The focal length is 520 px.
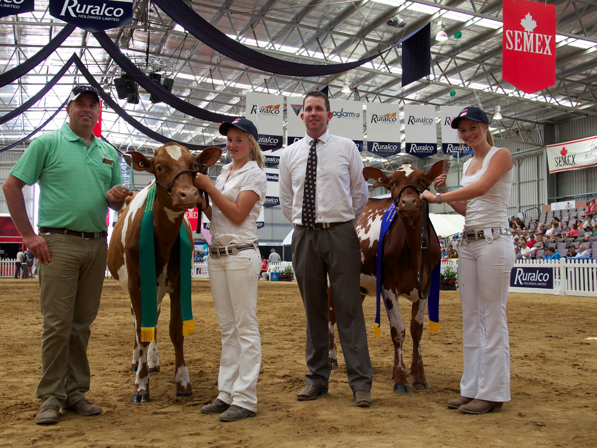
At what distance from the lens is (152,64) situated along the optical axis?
1935cm

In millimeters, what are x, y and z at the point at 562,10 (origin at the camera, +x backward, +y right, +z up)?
(-18029, 8989, 7279)

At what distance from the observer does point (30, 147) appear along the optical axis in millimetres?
3702

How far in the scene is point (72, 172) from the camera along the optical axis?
3.73m

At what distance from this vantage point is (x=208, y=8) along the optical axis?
18.4m

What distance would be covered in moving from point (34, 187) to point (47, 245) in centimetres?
4196

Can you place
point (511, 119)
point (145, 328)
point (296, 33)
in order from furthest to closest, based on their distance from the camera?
1. point (511, 119)
2. point (296, 33)
3. point (145, 328)

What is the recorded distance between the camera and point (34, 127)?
35.5 m

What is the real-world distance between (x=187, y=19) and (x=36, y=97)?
9635 millimetres

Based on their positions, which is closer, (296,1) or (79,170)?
(79,170)

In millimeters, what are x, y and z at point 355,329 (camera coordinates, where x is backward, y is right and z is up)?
(-4004, 432, -806)

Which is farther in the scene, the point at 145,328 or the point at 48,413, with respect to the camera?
the point at 145,328

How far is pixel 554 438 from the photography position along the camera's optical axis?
3.01 metres

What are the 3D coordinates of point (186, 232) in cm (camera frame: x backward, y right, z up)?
(-456, -99, -8)

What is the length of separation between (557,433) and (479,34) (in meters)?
20.1

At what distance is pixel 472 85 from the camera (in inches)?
1004

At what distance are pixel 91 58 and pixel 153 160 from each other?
78.8 ft

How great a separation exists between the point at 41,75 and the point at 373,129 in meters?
16.7

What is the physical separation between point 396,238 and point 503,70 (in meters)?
6.16

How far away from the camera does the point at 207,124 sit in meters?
33.3

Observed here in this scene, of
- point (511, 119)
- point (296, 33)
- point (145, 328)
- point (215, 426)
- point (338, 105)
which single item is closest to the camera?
point (215, 426)

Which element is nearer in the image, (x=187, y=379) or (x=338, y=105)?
(x=187, y=379)

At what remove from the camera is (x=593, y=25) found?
18536 millimetres
